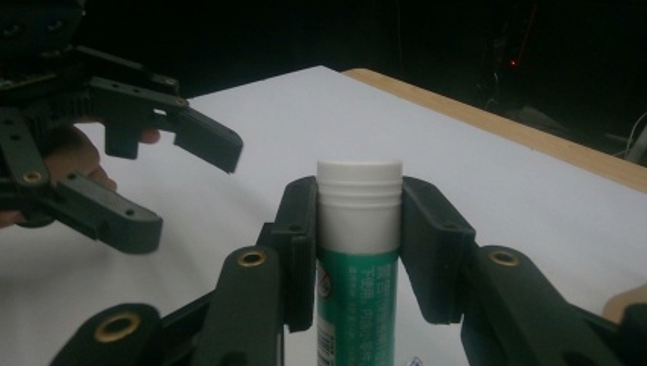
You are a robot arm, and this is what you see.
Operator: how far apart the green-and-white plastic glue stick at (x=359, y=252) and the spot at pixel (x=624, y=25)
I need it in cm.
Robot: 178.3 cm
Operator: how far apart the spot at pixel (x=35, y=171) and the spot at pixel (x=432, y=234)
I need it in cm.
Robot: 14.7 cm
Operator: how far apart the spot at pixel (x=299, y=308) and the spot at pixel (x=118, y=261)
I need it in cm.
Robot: 22.5 cm
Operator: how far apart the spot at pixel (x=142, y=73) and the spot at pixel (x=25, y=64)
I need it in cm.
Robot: 5.2 cm
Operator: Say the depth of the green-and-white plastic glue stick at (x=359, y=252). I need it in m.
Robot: 0.090 m
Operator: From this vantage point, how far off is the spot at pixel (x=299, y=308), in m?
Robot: 0.074 m
